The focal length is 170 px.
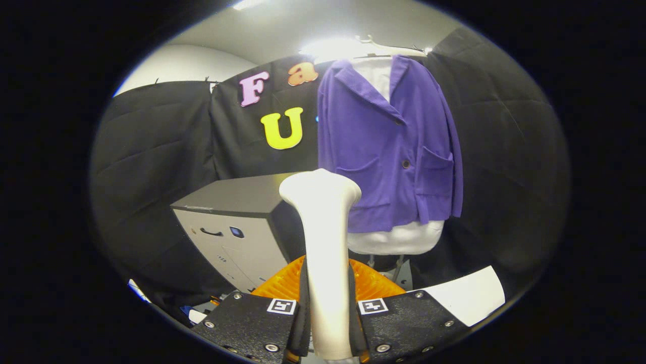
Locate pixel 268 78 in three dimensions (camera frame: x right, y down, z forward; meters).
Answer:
(-0.442, -0.952, 0.913)

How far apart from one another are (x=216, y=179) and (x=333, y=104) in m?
1.10

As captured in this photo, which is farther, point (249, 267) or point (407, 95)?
point (249, 267)

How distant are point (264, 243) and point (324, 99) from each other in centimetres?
49.7

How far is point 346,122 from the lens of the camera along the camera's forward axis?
41.8 centimetres

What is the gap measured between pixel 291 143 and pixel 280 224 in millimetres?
834

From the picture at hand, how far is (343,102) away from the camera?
1.318 ft

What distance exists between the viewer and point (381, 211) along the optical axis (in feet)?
1.49

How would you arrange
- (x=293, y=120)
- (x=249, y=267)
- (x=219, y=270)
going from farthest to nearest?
(x=293, y=120) > (x=219, y=270) > (x=249, y=267)

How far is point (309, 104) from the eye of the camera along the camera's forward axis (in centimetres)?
96.7

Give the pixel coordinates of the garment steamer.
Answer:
(323, 242)

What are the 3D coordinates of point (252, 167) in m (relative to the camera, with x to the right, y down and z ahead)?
(-0.545, -0.182, 1.117)

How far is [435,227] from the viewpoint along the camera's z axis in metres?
0.43

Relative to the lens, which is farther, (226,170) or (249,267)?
(226,170)

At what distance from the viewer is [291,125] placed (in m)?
1.03

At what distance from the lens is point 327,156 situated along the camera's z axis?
1.564 feet

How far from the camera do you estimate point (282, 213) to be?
382mm

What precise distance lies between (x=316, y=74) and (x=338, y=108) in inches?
32.20
